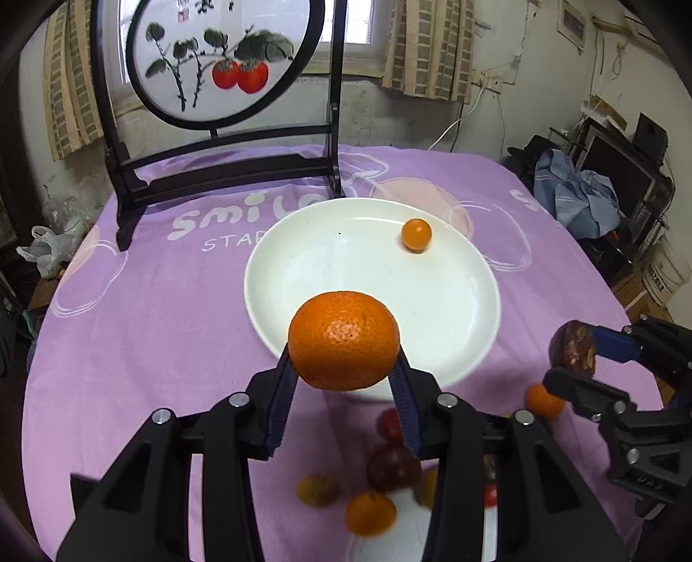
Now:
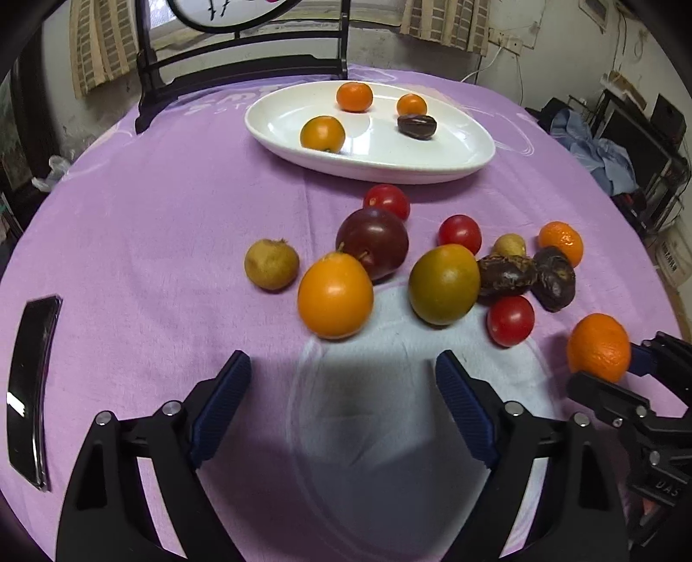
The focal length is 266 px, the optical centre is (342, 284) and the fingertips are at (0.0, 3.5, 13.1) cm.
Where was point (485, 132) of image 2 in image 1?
[491, 278]
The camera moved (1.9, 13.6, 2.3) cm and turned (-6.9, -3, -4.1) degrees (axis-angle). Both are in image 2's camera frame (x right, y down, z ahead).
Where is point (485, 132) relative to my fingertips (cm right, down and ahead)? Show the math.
In image 1: (491, 278)
Lens distortion: too large to triangulate
Depth ≈ 22.3 cm
Right of the camera ≈ 15.5 cm
Down from the camera ≈ -16.5 cm
Offset = (right, down, depth) - fingertips = (15.5, -16.5, 22.3) - (0.0, 3.5, 13.1) = (15.5, -20.0, 9.2) cm
Between the fingers? no
